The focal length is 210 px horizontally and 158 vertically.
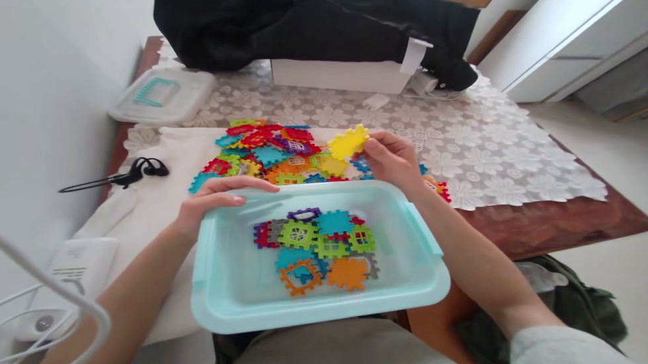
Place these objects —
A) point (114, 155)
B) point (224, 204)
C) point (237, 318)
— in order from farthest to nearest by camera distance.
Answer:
1. point (114, 155)
2. point (224, 204)
3. point (237, 318)

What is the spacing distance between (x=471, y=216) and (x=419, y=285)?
27.5cm

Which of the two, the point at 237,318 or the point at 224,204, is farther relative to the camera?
the point at 224,204

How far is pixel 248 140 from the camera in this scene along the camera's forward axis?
38.2 centimetres

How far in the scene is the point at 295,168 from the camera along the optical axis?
38.8 centimetres

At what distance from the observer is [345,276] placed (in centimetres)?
28.1

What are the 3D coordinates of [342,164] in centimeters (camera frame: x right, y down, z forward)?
(3.6, -4.5, 42.8)

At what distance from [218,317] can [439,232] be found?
29.6 cm

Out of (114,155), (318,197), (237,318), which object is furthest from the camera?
(114,155)

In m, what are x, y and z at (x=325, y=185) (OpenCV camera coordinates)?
(0.002, 0.005, 0.275)

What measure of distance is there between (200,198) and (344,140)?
0.184m

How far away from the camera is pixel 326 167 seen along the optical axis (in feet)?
1.351

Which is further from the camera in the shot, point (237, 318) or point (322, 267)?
point (322, 267)

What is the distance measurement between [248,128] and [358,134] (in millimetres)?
250

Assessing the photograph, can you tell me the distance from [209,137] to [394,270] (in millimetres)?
440

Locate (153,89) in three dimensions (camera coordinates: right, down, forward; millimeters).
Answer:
(-401, -288, 478)

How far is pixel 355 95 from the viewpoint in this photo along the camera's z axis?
22.99 inches

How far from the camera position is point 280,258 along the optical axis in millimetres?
295

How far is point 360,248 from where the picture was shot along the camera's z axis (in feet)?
1.012

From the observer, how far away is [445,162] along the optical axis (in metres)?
0.487

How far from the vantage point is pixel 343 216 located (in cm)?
32.9

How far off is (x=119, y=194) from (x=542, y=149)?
0.913m

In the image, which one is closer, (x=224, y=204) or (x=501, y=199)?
(x=224, y=204)
